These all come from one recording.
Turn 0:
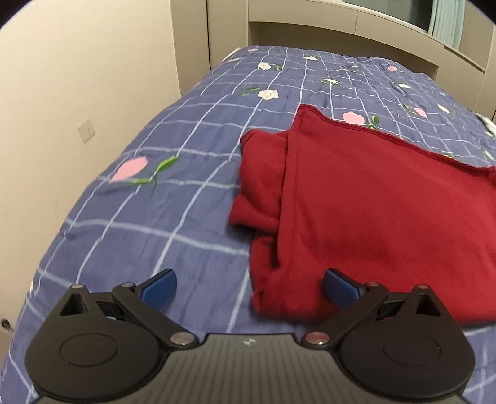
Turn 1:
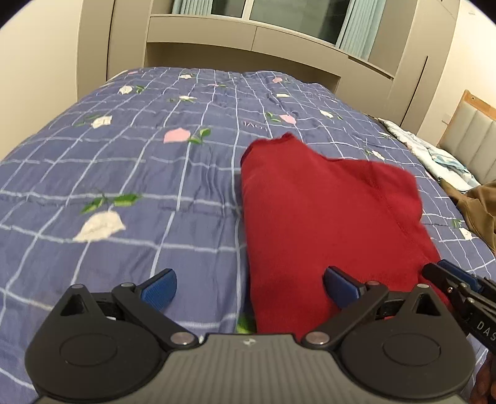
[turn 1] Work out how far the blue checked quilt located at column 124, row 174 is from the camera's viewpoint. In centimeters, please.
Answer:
The camera is 24.6 cm from the blue checked quilt located at column 124, row 174.
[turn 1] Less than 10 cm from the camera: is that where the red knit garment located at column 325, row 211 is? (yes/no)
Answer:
no
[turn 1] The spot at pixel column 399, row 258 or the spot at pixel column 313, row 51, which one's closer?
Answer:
The spot at pixel column 399, row 258 is nearer.
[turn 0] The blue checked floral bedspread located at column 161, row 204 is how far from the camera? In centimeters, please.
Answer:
Approximately 20.9 cm.
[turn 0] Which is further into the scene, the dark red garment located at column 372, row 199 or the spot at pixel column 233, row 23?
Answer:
The spot at pixel column 233, row 23, by depth.
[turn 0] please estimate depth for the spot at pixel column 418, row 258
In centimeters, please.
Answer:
It's 15.5 cm away.
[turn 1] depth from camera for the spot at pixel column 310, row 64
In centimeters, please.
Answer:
132.2 cm from the camera.
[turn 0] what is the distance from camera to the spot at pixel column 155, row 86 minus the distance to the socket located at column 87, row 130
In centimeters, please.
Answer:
Depth difference is 43.0 cm.
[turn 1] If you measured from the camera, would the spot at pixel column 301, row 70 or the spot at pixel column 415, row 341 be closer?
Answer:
The spot at pixel column 415, row 341, it seems.
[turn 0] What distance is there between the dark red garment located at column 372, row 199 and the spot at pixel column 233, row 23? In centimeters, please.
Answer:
Roughly 157.8 cm in a straight line.
